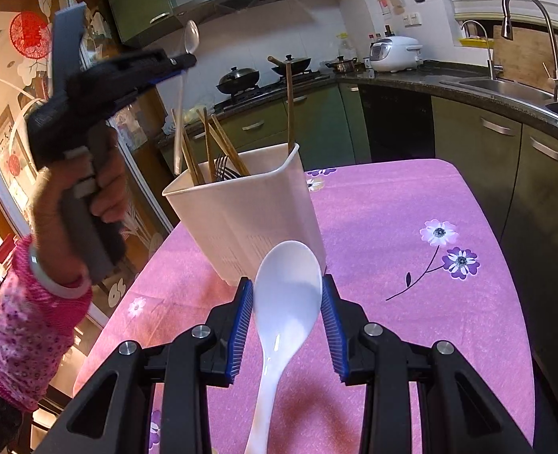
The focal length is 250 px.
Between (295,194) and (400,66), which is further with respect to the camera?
(400,66)

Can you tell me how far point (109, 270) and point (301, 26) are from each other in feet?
7.420

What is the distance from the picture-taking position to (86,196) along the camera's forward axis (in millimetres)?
137

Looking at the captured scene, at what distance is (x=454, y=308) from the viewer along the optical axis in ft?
0.635

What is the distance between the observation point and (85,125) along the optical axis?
0.113 m

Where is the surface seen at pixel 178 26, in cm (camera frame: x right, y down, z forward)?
(-80.3, -157.4, 133.5)

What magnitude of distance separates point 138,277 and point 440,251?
50.4 centimetres

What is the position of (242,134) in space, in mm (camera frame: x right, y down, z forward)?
(-237, -599, 1519)

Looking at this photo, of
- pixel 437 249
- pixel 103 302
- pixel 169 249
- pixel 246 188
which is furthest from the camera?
pixel 103 302

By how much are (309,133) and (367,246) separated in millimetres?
1452

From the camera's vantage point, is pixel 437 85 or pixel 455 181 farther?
pixel 437 85

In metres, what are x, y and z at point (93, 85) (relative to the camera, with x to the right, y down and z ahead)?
(-0.115, -0.087, 0.100)

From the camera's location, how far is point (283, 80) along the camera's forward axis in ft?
5.463

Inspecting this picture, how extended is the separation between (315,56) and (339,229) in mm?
2025

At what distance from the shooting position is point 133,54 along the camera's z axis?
11.4cm

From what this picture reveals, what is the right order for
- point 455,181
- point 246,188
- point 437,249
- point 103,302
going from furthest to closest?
point 103,302
point 455,181
point 437,249
point 246,188

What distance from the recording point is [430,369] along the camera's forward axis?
6.0cm

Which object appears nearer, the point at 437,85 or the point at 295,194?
the point at 295,194

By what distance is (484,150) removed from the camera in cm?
54.1

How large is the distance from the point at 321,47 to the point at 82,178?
223.0cm

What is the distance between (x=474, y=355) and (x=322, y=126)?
1.647 m

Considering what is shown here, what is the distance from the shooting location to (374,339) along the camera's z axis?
0.242 ft

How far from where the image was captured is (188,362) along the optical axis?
6.5 cm
